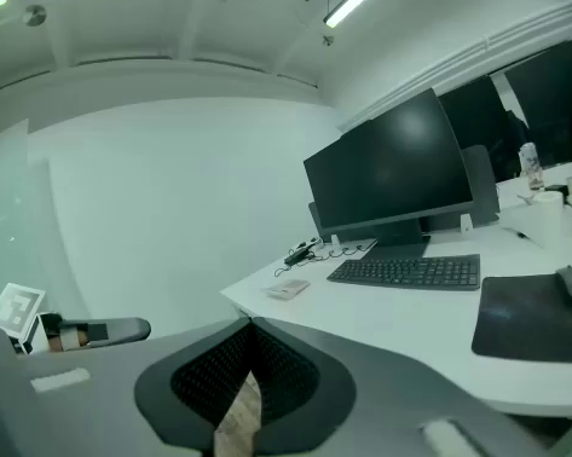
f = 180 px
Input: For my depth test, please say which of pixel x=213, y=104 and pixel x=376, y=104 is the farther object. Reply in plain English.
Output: Comparing pixel x=376, y=104 and pixel x=213, y=104, the more distant object is pixel x=376, y=104.
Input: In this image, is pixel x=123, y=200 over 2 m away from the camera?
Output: No
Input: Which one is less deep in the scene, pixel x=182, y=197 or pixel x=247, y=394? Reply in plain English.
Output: Of pixel x=182, y=197 and pixel x=247, y=394, the lower depth value goes to pixel x=247, y=394.
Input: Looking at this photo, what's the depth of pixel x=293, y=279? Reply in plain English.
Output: From the lens, pixel x=293, y=279 is about 0.65 m away.
